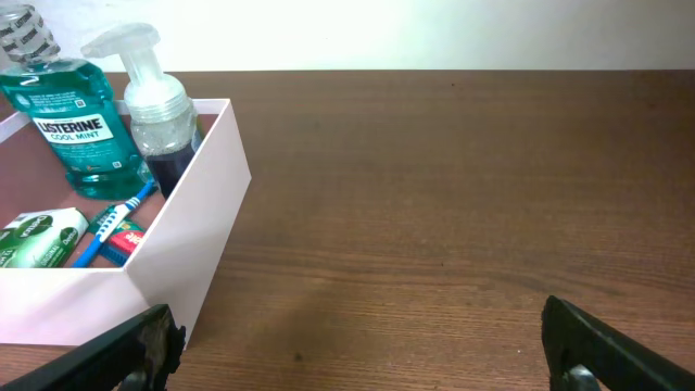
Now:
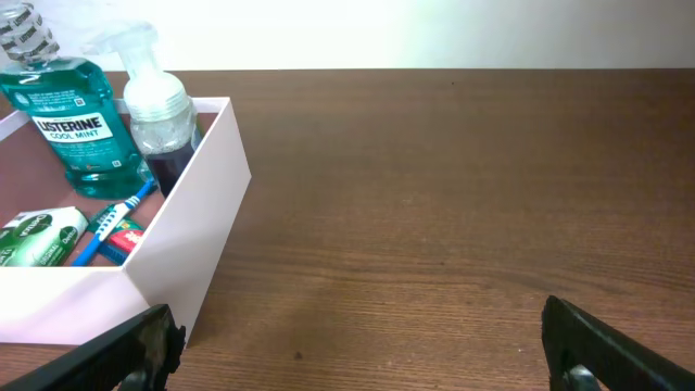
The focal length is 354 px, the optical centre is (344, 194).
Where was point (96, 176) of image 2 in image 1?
[96, 177]
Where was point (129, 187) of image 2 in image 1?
[130, 188]
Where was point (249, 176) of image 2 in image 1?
[249, 177]
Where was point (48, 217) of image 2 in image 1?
[48, 218]
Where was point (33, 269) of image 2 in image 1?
[33, 271]
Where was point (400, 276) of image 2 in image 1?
[399, 277]
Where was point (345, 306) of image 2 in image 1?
[345, 307]
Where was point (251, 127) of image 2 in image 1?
[251, 128]
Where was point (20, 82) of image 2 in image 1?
[21, 83]
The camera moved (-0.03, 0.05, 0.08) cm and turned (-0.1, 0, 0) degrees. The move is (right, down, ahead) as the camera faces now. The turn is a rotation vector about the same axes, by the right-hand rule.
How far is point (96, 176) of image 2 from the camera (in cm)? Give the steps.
In image 1: (96, 177)
Lens distortion: small
With the camera's turn undone = (96, 177) rotated by (0.1, 0, 0) degrees = (96, 176)
Parallax in x = 96 − 96 = 0 px, too small to triangulate
Depth ≈ 33.6 cm
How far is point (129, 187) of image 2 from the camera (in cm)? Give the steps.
In image 1: (130, 188)
Lens distortion: small
With the camera's turn undone = (130, 188) rotated by (0.1, 0, 0) degrees = (130, 187)
Parallax in x = 130 − 129 = 1 px, too small to triangulate
Depth ≈ 34.9 cm
